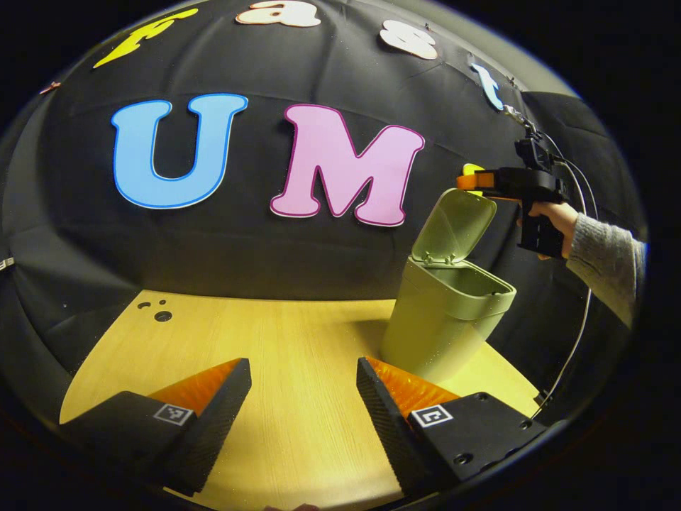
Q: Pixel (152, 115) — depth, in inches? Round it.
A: 10 in
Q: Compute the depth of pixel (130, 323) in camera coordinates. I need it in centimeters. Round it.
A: 39 cm
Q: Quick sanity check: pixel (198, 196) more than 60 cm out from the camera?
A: nope
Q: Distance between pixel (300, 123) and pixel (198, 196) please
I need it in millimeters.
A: 279 mm
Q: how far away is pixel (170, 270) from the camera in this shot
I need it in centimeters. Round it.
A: 49 cm
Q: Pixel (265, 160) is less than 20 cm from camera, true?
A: nope
